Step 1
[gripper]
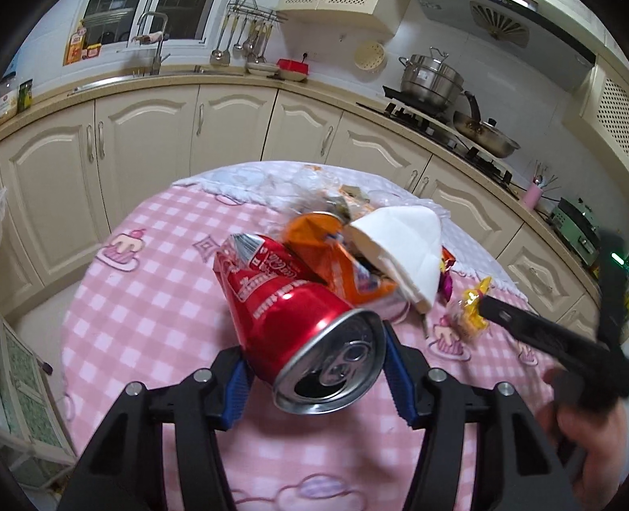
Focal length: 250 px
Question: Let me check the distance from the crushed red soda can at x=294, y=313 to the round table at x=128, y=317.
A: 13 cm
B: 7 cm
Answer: A

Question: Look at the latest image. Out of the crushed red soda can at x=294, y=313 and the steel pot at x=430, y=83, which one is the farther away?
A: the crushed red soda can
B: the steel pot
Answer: B

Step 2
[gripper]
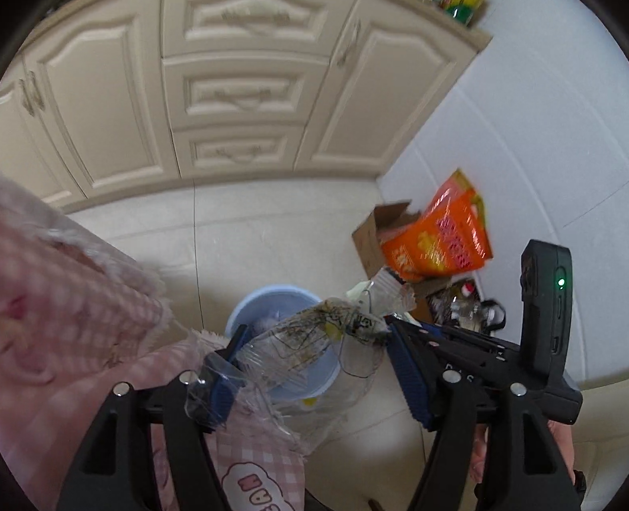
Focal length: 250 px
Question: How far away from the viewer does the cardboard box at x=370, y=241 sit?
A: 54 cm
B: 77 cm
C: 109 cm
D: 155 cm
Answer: B

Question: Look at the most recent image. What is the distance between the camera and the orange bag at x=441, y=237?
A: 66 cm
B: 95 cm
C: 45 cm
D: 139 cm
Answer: A

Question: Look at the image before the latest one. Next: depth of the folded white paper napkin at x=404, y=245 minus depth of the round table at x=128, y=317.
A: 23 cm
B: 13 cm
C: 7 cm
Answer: C

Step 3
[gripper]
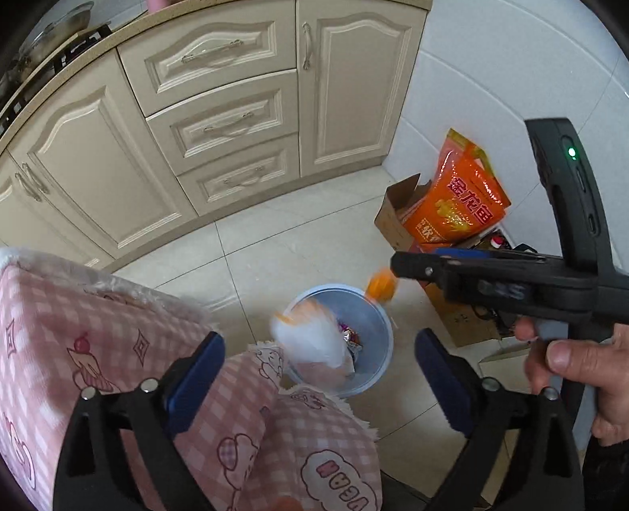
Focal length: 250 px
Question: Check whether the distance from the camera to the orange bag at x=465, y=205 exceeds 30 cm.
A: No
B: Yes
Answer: B

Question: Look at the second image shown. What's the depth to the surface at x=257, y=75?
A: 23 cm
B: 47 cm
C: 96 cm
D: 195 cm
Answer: B

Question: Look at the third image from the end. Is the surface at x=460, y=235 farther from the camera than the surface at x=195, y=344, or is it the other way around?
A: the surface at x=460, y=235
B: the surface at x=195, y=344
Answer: A

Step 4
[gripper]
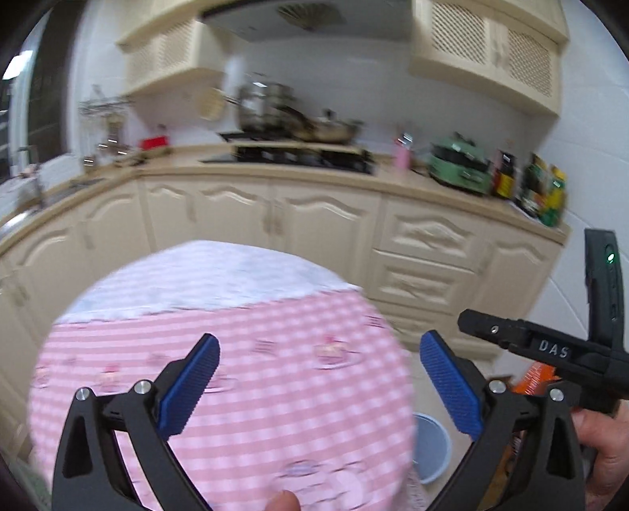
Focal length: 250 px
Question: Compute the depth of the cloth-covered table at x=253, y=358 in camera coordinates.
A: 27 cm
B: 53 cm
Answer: A

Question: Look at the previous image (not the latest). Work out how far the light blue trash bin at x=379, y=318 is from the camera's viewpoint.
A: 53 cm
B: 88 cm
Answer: A

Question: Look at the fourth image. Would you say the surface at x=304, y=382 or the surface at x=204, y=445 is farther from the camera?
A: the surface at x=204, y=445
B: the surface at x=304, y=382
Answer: B

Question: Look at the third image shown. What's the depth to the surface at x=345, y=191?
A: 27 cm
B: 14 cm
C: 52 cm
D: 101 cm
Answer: D

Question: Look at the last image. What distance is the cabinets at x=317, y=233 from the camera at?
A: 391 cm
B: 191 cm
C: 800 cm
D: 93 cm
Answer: D

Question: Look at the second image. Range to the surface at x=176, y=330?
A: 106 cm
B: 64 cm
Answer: B

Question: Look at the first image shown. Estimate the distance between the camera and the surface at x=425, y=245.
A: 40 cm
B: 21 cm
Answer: B

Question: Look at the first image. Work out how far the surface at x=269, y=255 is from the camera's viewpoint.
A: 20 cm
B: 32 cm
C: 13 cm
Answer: C

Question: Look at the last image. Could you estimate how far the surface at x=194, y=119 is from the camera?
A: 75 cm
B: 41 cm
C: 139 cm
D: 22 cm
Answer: C

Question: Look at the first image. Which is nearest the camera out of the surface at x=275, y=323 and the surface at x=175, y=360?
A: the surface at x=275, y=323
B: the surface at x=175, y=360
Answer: A

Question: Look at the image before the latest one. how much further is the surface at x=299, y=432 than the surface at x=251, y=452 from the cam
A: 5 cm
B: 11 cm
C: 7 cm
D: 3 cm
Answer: C

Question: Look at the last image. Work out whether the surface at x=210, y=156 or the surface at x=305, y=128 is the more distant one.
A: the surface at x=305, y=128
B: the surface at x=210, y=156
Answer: B

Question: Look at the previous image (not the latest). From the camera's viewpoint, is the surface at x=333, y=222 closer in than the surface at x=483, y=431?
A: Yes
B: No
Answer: B

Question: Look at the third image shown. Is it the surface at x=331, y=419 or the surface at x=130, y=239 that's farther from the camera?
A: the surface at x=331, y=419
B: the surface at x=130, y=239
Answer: B

